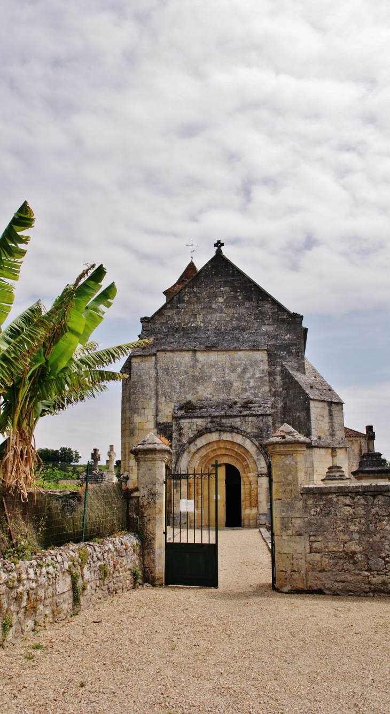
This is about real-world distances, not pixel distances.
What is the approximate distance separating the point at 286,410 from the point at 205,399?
2.69m

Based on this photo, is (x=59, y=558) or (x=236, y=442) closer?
(x=59, y=558)

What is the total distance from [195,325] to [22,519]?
41.5 ft

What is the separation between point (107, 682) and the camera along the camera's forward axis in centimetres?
449

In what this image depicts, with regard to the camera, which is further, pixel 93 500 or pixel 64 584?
pixel 93 500

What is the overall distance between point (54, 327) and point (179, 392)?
1101cm

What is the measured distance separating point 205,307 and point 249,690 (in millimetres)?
14948

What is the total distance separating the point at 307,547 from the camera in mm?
7953

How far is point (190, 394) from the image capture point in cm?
1767

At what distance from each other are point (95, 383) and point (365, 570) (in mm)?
5111

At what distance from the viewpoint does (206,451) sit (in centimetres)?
1695

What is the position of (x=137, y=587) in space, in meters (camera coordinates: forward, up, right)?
(8.37, -3.69, -0.92)

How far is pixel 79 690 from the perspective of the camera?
4324 mm

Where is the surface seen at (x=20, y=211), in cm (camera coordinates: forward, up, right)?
(641, 179, -214)

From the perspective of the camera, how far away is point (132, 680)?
4.53 meters

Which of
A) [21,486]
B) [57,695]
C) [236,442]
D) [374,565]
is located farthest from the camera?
[236,442]

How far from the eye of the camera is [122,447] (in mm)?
17781

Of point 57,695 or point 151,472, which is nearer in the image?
point 57,695

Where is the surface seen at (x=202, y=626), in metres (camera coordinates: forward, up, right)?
(6.18, -3.19, 0.09)

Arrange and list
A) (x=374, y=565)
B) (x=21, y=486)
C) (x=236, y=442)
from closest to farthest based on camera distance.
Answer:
(x=21, y=486) → (x=374, y=565) → (x=236, y=442)

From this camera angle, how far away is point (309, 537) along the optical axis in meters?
7.99

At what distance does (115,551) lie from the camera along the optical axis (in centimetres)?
777

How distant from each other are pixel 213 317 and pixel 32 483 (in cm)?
1255
